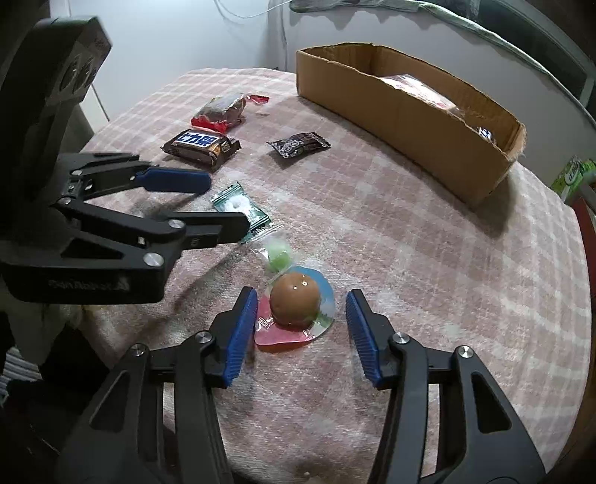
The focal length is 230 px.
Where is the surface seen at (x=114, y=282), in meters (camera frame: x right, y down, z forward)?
(-0.066, 0.017, 0.061)

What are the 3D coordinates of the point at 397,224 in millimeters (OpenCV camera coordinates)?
(70, -7, 153)

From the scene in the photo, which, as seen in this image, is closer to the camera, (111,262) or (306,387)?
(111,262)

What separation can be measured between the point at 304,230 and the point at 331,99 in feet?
0.54

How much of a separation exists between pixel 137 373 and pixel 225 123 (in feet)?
0.69

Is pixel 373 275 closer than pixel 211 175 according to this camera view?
Yes

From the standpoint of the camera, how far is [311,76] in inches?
8.43

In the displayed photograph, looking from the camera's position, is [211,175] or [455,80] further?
[455,80]

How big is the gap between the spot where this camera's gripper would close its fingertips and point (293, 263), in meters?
0.02

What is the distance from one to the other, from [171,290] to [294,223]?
0.09 meters

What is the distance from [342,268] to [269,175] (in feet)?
0.31

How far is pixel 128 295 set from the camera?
6.7 cm

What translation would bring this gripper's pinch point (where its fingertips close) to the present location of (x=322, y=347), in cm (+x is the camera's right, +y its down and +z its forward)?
(1.2, 2.3, -1.8)

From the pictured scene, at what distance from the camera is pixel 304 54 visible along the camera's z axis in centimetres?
19.6

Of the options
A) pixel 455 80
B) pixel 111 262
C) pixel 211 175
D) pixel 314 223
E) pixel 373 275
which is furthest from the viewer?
pixel 455 80

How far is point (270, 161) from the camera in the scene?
19.0 centimetres

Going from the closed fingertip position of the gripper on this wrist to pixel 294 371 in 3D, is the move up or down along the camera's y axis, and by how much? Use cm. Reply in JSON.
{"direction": "down", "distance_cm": 3.4}

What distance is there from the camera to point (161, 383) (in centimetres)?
6.2

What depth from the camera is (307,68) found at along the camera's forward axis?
20.9cm

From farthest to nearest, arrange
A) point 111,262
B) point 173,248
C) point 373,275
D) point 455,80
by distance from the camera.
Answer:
1. point 455,80
2. point 373,275
3. point 173,248
4. point 111,262

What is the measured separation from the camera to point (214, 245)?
0.11m

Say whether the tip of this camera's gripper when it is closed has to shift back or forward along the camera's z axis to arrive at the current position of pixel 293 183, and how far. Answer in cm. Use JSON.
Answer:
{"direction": "forward", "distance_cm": 4.6}

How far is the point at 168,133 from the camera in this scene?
22.7cm

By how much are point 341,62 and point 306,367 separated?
357mm

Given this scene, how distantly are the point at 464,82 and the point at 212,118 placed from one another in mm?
321

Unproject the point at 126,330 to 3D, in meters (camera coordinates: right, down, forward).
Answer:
(-0.115, 0.064, 0.111)

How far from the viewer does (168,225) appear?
9.0 cm
